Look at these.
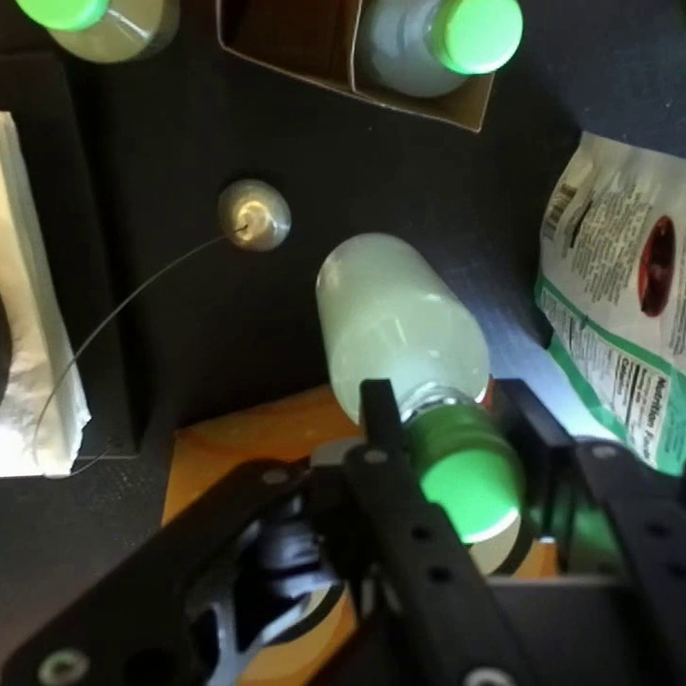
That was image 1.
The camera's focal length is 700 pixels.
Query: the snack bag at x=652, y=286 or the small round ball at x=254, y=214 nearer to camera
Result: snack bag
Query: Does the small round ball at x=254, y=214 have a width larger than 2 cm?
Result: yes
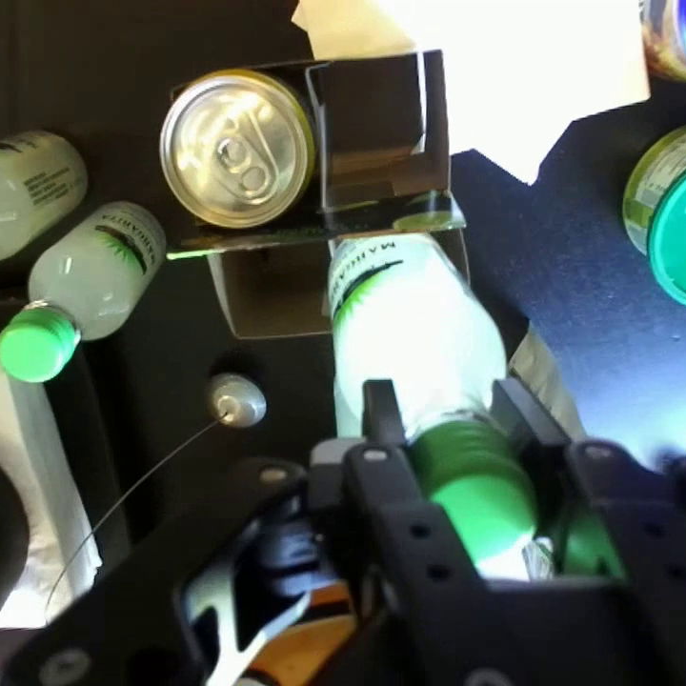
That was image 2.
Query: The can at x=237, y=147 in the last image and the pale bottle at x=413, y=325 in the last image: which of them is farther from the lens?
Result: can
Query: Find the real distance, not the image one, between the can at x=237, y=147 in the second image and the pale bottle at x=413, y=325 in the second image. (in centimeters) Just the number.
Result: 11.2
